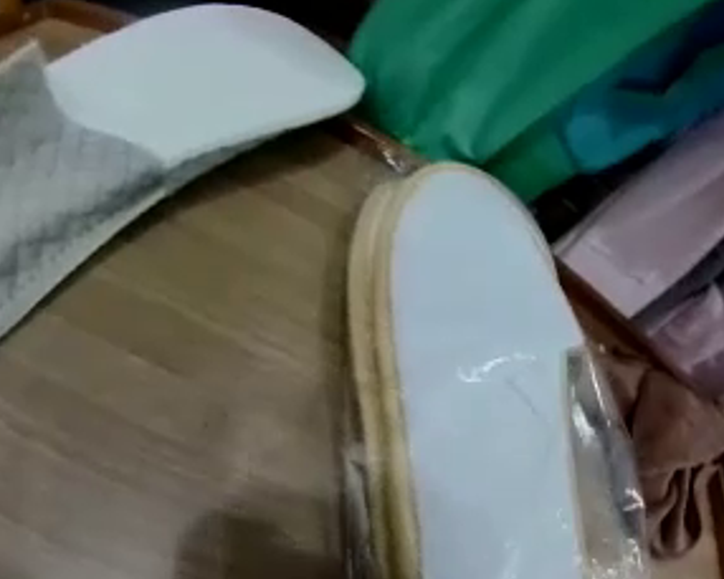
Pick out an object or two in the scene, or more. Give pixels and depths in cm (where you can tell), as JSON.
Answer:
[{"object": "round-cornered wooden cart shelf", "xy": [145, 479], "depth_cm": 9.6}, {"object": "white slipper", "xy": [467, 375]}]

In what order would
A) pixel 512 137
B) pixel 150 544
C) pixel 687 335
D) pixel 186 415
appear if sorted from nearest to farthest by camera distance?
1. pixel 150 544
2. pixel 186 415
3. pixel 512 137
4. pixel 687 335

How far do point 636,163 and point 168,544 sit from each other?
1.254ft

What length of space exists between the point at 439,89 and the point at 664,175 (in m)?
0.191

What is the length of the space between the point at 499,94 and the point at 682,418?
232 mm

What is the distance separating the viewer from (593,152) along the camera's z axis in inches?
9.46

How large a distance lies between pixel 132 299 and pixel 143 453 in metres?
0.054

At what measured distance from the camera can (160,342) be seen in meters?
0.125

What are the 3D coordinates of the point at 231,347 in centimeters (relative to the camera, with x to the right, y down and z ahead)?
(-4.5, 1.8, 13.3)

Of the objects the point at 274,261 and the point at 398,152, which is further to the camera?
the point at 398,152

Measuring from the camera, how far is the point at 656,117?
8.36 inches

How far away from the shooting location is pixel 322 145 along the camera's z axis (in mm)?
232

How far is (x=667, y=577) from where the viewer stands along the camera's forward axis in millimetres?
134

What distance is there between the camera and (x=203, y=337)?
13.2 cm

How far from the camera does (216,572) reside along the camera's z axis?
8.6 cm

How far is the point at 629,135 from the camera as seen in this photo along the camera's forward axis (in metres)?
0.227

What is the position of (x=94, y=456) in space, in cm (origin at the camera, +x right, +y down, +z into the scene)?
(-7.8, 4.1, 9.5)

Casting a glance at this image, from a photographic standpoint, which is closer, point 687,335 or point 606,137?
point 606,137
